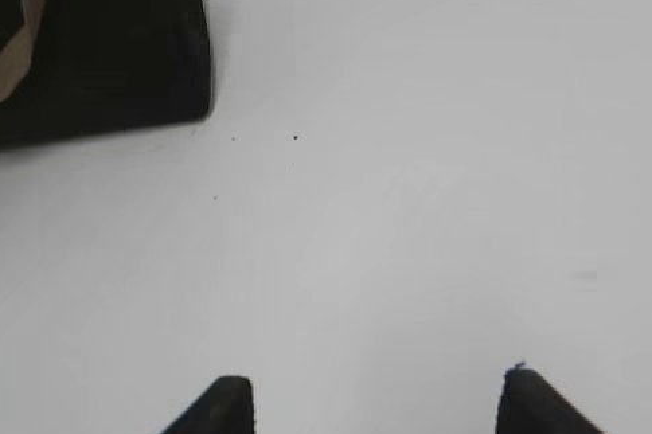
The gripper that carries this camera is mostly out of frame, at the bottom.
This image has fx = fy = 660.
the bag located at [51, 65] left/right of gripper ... Left
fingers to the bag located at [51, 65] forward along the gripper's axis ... 31.3cm
